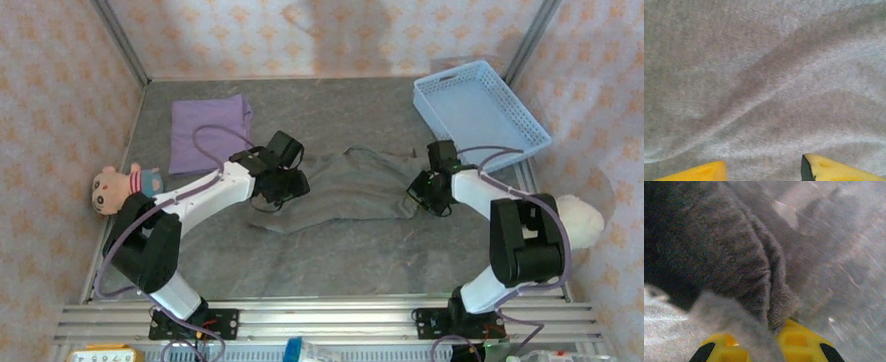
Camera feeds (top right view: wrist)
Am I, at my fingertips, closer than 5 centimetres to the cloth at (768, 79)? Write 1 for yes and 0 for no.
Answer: 0
